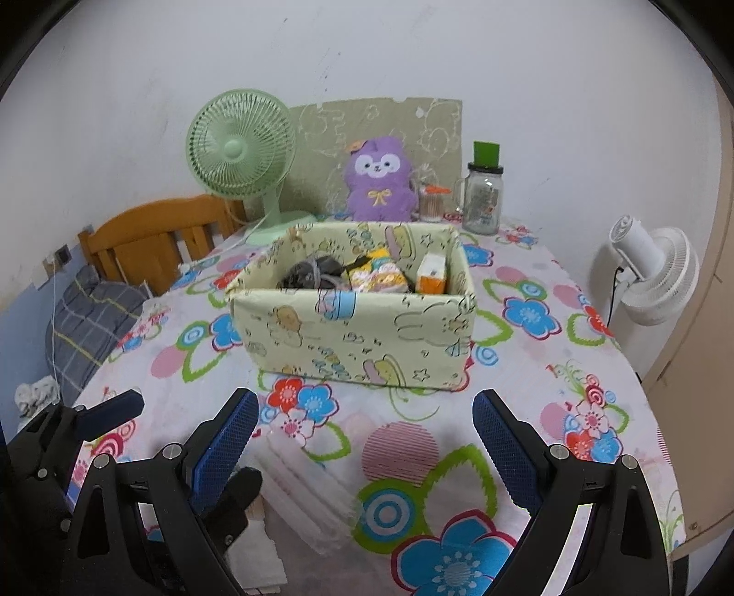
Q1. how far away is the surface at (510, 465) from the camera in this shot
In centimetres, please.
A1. 7.4 cm

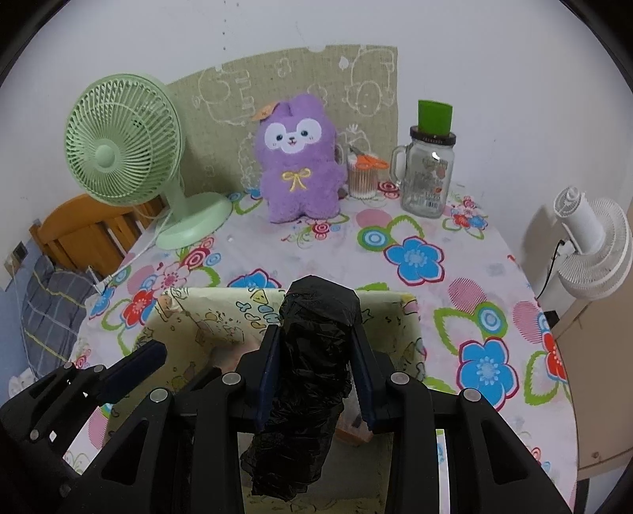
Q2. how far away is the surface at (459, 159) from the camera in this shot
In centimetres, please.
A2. 40.6 cm

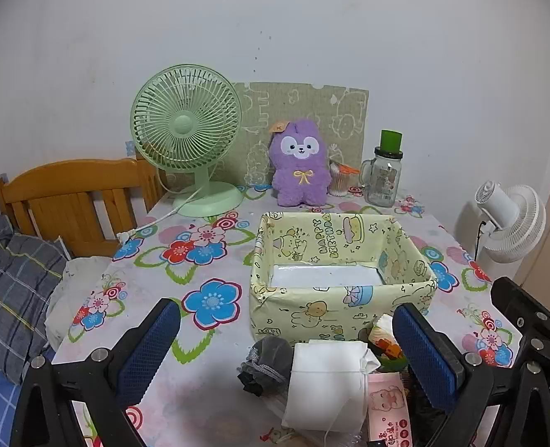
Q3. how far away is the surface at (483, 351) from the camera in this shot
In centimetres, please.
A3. 22.5 cm

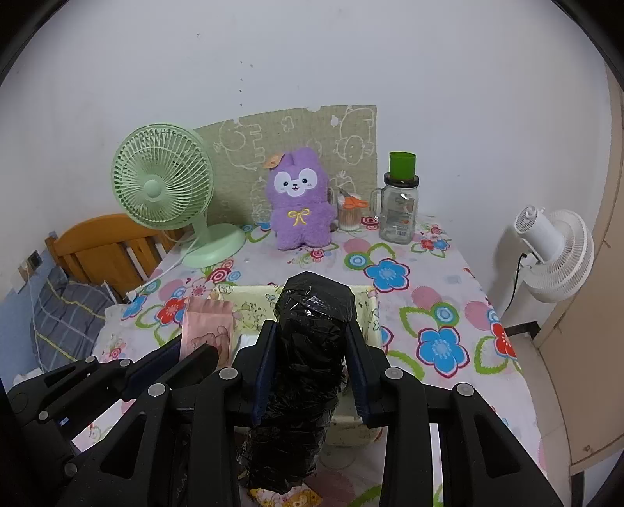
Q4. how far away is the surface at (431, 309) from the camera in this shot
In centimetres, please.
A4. 33.9 cm

